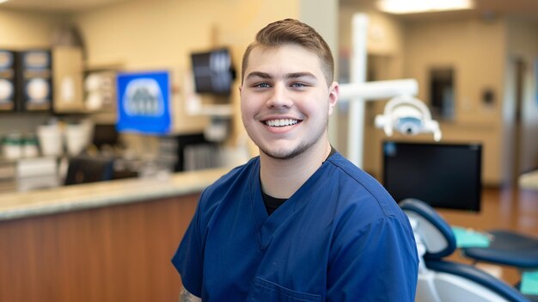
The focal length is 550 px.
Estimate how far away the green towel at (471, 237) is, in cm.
243.6
